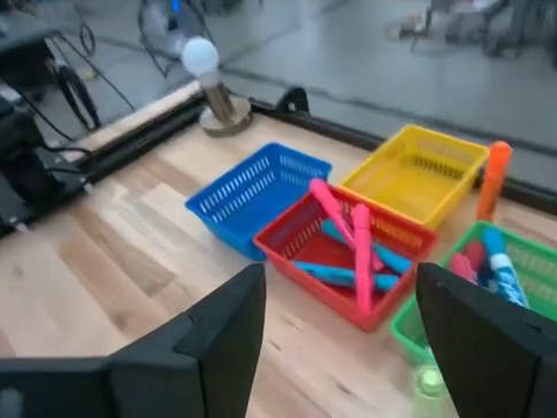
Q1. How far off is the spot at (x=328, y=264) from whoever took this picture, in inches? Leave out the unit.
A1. 16.4

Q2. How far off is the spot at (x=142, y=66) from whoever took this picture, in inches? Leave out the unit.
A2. 143.8

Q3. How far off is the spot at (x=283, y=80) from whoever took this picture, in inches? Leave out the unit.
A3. 111.6

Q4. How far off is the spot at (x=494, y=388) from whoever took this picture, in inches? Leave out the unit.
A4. 2.6

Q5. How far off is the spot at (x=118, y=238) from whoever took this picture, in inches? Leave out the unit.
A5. 20.7

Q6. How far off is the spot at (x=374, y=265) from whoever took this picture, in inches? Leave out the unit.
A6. 14.9

